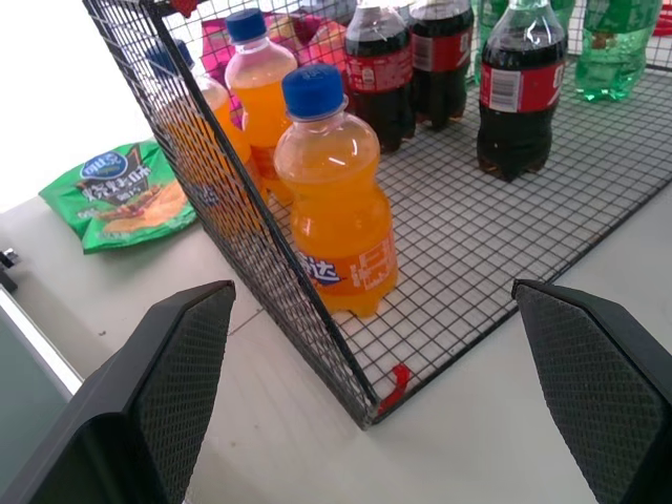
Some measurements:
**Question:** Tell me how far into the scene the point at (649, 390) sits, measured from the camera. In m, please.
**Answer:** 0.061 m from the camera.

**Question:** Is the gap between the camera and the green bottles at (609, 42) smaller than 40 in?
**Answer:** yes

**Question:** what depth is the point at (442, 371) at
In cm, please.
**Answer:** It's about 24.6 cm away.

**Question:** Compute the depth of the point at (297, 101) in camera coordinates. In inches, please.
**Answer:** 8.0 in from the camera.

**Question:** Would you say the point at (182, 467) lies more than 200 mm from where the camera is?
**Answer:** no

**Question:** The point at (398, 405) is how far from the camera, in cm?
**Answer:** It's about 23.7 cm away.

